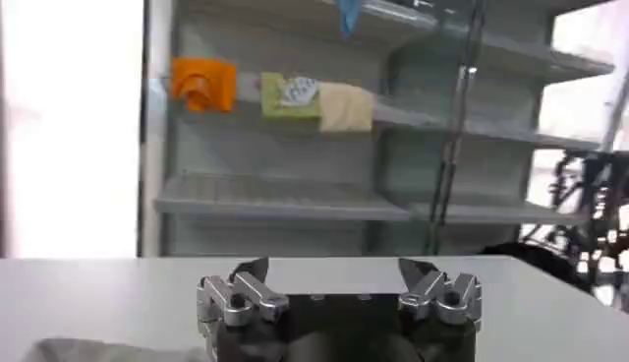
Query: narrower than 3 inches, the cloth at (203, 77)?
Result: No.
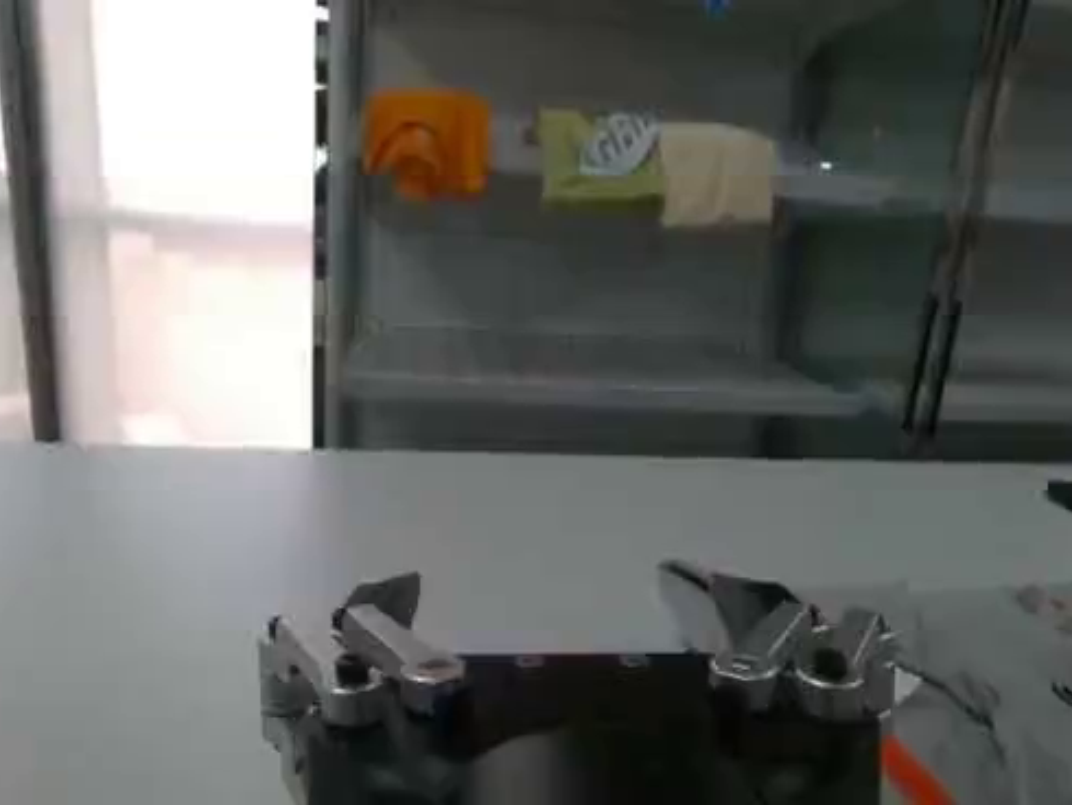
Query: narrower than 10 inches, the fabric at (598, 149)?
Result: Yes.
